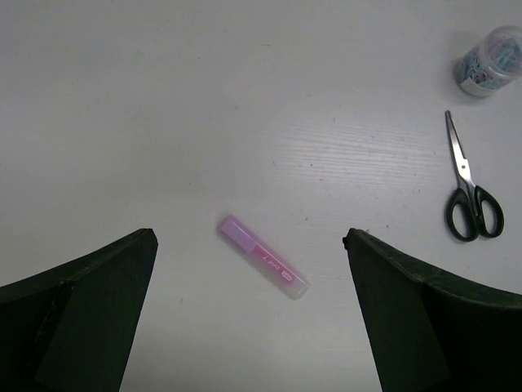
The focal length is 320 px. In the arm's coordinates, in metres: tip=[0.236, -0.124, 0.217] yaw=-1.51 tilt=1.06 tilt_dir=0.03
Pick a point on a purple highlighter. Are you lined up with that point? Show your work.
Purple highlighter: at (281, 273)
Going straight down, the gripper lands at: (250, 246)
Offset right in the image ≈ 0.032 m
Offset up in the image ≈ -0.030 m
Image right, in the arm's axes = (cos(yaw), sin(yaw)) = (cos(-1.51), sin(-1.51)) = (0.061, -0.998)
Image up, in the arm's axes = (-sin(yaw), cos(yaw)) = (0.998, 0.061)
Move = offset right × image right + offset up × image up = 0.032 × (0.061, -0.998) + (-0.030) × (0.998, 0.061) = (-0.028, -0.034) m
Goal = tip + move = (0.236, -0.124) + (-0.028, -0.034) = (0.208, -0.158) m
Distance to move = √((-0.028)² + (-0.034)²) = 0.044 m
Lined up (within 0.02 m)? 0.044 ≥ 0.02, so no
